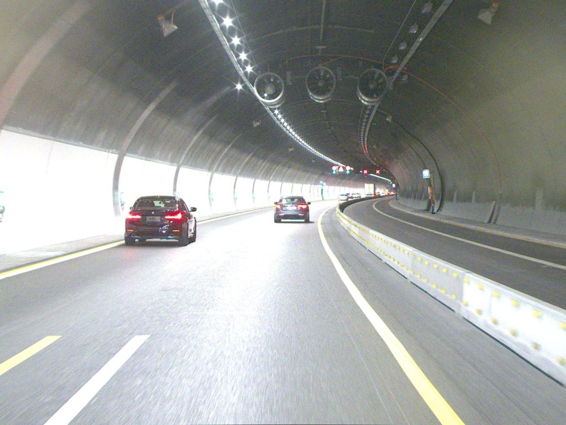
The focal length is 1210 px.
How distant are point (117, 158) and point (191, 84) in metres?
5.88

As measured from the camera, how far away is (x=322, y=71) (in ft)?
191

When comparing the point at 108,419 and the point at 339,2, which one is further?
the point at 339,2

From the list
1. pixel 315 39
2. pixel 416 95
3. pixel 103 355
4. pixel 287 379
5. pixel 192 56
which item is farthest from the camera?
pixel 416 95

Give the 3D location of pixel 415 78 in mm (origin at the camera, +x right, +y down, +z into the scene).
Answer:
(6407, -6423, 58682)

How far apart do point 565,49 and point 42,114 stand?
15.0 meters

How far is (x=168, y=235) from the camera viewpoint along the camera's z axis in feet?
111

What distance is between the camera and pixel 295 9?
4301 centimetres

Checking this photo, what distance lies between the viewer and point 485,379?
33.1 feet

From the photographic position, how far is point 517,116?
49.0 metres

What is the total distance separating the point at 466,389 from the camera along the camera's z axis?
9560 mm

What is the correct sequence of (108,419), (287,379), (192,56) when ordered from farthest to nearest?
(192,56)
(287,379)
(108,419)

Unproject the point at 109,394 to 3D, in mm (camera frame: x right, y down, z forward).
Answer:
(-1317, 1369, 9224)

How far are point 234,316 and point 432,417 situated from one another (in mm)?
7154

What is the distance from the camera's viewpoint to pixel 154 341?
12463 mm

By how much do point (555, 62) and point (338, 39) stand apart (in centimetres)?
1606

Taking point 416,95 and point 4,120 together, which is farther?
point 416,95

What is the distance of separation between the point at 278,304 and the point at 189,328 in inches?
129

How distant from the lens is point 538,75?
4062 cm

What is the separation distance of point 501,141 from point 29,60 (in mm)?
33996

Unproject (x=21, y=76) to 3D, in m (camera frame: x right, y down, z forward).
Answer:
(-5.94, -3.06, 27.53)

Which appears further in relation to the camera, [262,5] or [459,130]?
[459,130]

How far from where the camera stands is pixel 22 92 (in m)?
28.5
